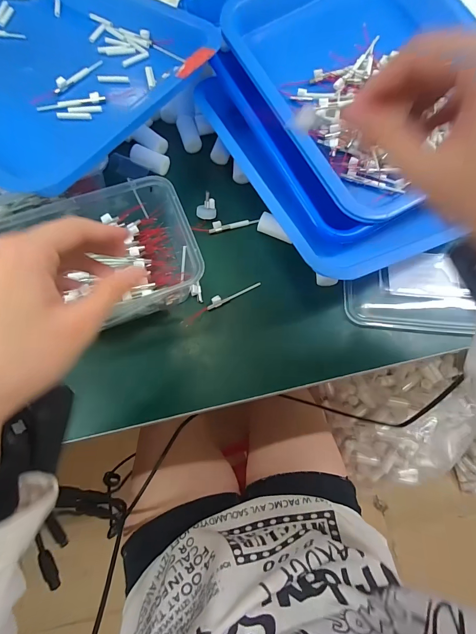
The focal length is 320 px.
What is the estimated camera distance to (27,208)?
0.31 metres

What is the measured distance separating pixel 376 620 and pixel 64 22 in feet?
2.26

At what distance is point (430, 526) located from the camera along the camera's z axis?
80.9cm

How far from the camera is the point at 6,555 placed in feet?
0.55

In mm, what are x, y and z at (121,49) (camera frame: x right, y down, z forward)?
(-124, -282, 353)

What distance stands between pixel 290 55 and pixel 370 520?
1053 millimetres

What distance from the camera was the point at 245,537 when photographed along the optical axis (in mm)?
377

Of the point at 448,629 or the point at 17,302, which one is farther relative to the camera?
the point at 448,629

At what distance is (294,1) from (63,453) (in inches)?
26.46

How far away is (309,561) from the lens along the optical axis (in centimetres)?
31.4

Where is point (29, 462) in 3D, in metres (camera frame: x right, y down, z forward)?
(-0.130, 0.092, 0.194)

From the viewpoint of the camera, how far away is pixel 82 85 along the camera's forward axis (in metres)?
0.33

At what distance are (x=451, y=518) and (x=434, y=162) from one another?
0.96m

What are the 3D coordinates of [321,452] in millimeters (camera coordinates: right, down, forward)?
(141, 231, 520)

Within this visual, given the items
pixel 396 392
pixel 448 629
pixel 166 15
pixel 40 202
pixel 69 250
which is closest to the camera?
pixel 69 250

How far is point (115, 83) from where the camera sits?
0.33 m

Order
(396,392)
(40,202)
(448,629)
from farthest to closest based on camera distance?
(396,392) > (40,202) > (448,629)

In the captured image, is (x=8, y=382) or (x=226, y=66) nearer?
(x=8, y=382)

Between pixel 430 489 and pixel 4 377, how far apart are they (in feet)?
3.37

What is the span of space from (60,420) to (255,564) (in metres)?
0.28

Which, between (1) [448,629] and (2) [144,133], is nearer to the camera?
(1) [448,629]

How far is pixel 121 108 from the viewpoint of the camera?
1.046 feet

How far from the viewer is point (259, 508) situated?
40.9 centimetres
